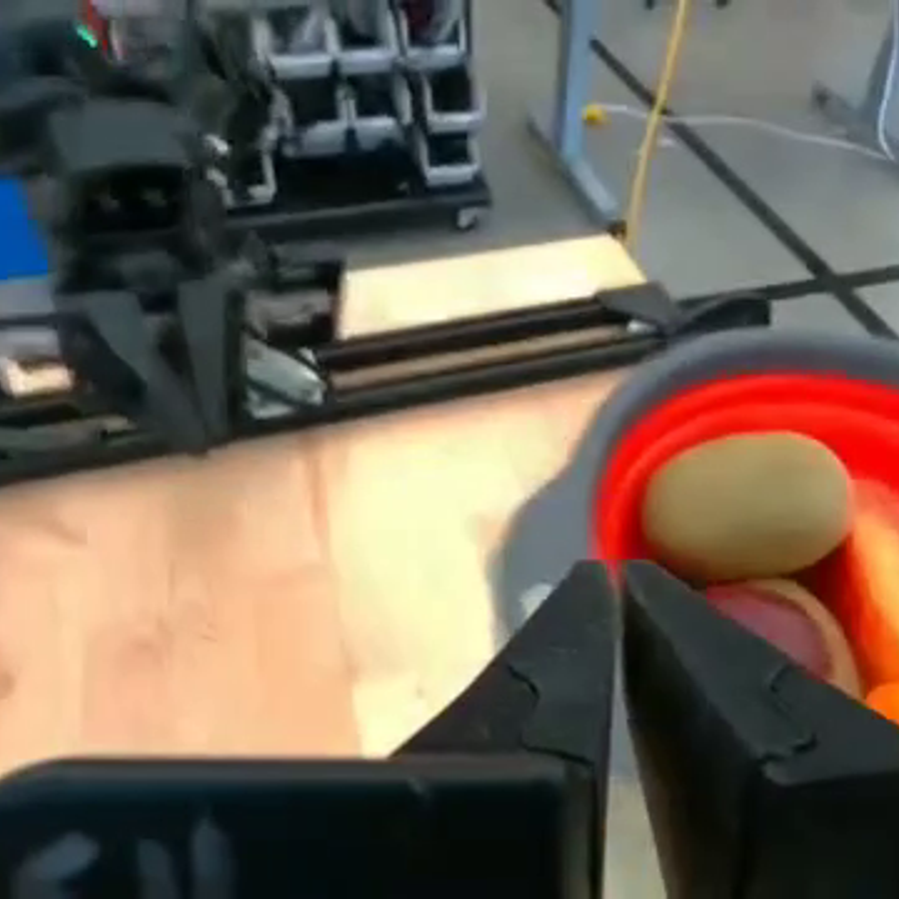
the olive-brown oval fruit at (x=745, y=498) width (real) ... 48 mm
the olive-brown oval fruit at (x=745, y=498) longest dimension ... 69 mm
